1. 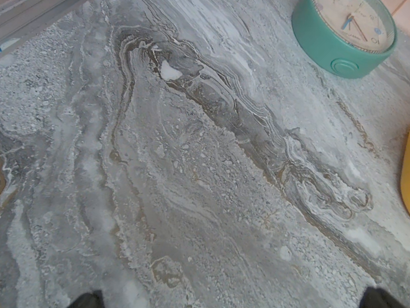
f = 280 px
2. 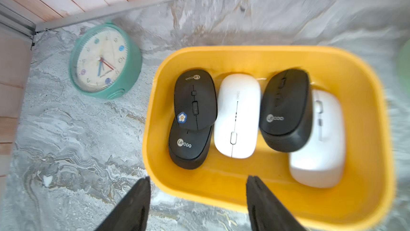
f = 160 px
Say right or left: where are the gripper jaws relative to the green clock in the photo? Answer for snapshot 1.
Left
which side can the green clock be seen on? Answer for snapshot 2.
Left
